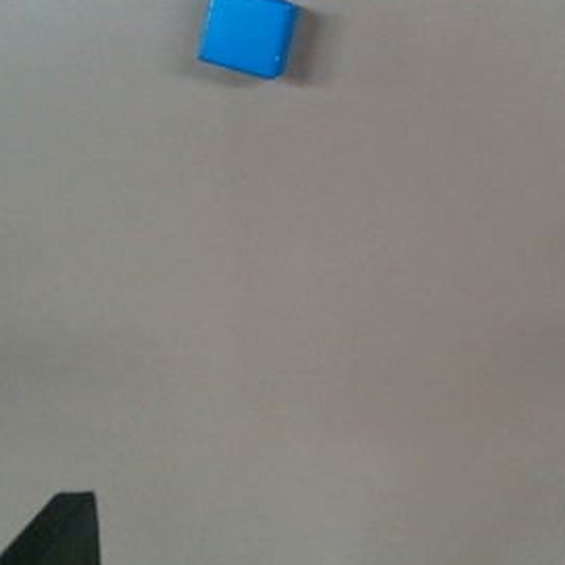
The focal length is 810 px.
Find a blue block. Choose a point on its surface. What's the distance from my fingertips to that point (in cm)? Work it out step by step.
Where the fingertips would meet: pixel (344, 517), depth ≈ 16.4 cm
Blue block: pixel (251, 28), depth ≈ 50.4 cm
Forward = object depth − fingertip depth = 50.4 − 16.4 = 34.0 cm
Right of the fingertips ≈ -8.0 cm
Down from the fingertips ≈ -18.2 cm
Straight-line distance = √(forward² + right² + down²) = √(34.0² + (-8.0)² + (-18.2)²) = 39.4 cm
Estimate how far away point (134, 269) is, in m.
0.592
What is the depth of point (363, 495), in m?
0.633
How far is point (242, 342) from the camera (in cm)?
60.4
